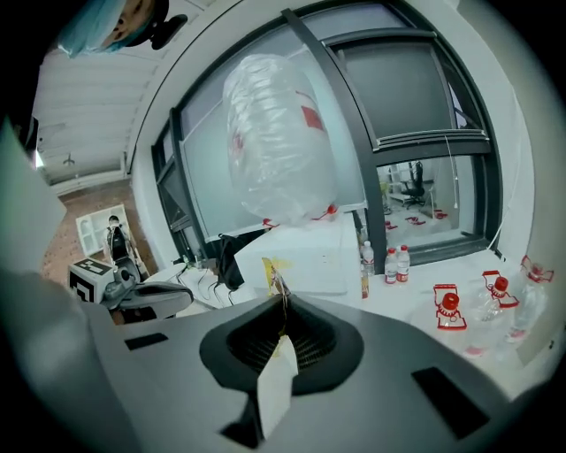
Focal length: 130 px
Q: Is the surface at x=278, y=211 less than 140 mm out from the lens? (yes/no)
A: No
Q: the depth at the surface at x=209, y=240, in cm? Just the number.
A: 168.0
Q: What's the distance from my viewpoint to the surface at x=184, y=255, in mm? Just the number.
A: 2201
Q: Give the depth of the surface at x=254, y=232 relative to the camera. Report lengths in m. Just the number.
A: 1.308
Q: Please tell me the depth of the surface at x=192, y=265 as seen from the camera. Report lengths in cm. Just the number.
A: 209.4
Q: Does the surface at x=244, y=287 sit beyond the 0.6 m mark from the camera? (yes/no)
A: Yes
